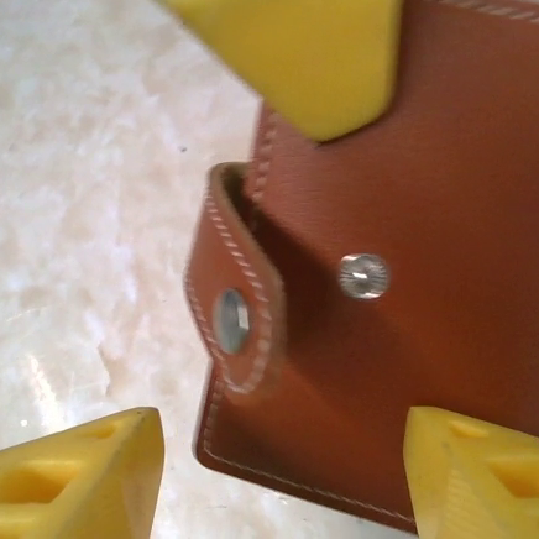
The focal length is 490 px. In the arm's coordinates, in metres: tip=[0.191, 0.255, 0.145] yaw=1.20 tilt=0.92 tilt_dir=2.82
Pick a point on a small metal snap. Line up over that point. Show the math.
Small metal snap: at (230, 310)
Spot straight below the gripper: (287, 435)
Offset right in the picture: about -0.007 m
Offset up in the picture: about 0.015 m
Picture right, in the arm's axes = (cos(yaw), sin(yaw)) = (cos(1.20), sin(1.20)) = (0.362, 0.932)
Picture up, in the arm's axes = (-sin(yaw), cos(yaw)) = (-0.932, 0.362)
Move = offset right * picture right + offset up * picture up = -0.007 * (0.362, 0.932) + 0.015 * (-0.932, 0.362) = (-0.017, -0.001) m
Target = tip + move = (0.191, 0.255) + (-0.017, -0.001) = (0.174, 0.254) m
Length of the move = sqrt((-0.017)^2 + (-0.001)^2) = 0.017 m
Lined up before moving (within 0.02 m)? 0.017 < 0.02, so yes
